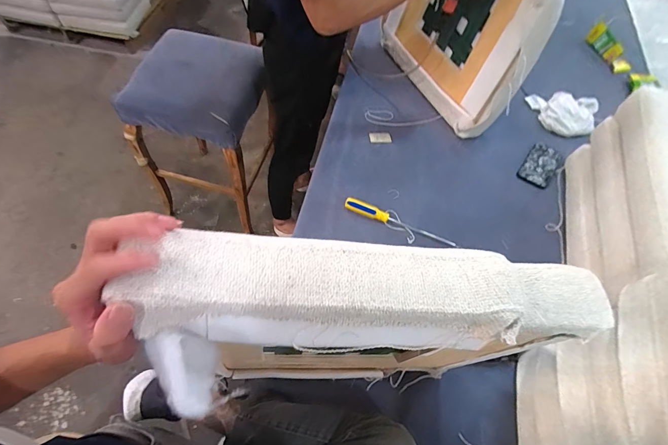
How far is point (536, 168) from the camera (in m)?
0.971
